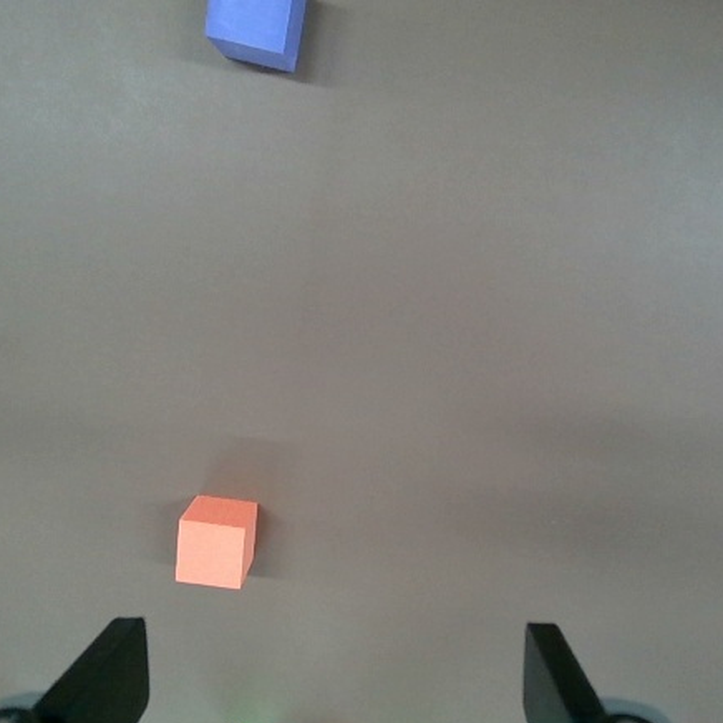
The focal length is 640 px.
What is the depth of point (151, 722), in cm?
69.9
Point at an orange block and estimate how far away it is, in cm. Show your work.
Pixel: (216, 544)
Edge pixels: (210, 586), (221, 498)
Size in pixels = √((221 − 210)² + (586 − 498)²) = 89 px
Physical size ≈ 8.3 cm
Depth = focal length × physical size / size in pixels = 640 × 8.3 / 89 = 59.7 cm
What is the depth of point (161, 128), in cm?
54.4
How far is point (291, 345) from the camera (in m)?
0.593
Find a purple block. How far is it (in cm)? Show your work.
Pixel: (256, 29)
Edge pixels: (208, 36), (300, 36)
Size in pixels = 300 − 208 = 92 px
Physical size ≈ 7.1 cm
Depth = focal length × physical size / size in pixels = 640 × 7.1 / 92 = 49.4 cm
